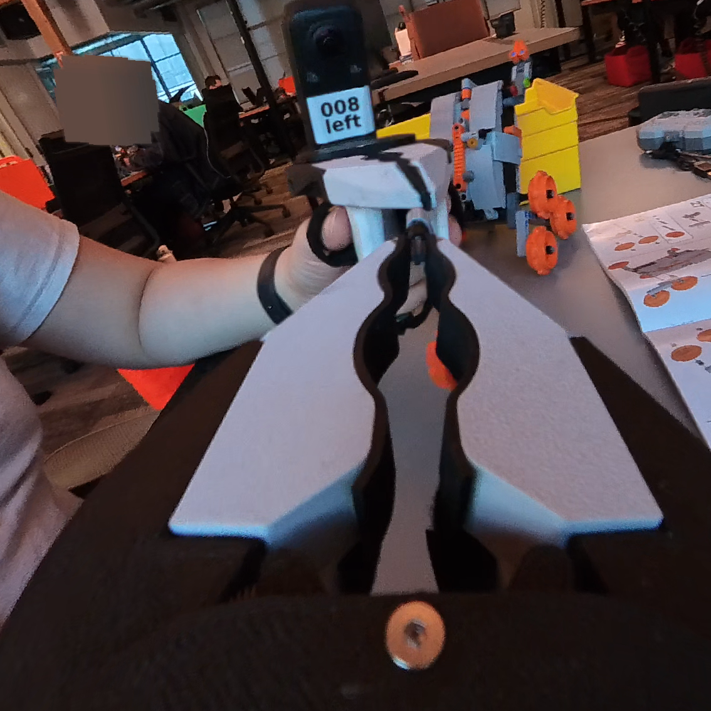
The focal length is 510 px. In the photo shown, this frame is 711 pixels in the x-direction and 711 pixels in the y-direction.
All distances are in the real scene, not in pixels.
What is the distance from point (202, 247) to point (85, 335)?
353.0cm

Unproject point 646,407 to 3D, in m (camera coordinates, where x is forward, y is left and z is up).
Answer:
(0.077, -0.047, -0.008)

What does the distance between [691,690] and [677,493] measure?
0.025 meters

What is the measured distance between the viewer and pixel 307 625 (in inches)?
2.24

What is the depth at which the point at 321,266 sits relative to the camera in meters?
0.326

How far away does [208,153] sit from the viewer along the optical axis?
3352 mm

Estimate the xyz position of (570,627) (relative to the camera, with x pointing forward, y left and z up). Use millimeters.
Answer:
(53, -22, -27)

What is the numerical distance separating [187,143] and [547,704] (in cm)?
375.9

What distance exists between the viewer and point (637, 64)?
357.4 centimetres

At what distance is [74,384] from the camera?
2.542m

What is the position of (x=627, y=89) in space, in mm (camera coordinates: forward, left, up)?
(3625, -2241, 2202)

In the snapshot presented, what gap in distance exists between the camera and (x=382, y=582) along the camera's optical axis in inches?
9.47

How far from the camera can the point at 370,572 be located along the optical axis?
0.804 feet

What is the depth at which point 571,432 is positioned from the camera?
0.247 ft

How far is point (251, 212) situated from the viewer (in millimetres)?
3953
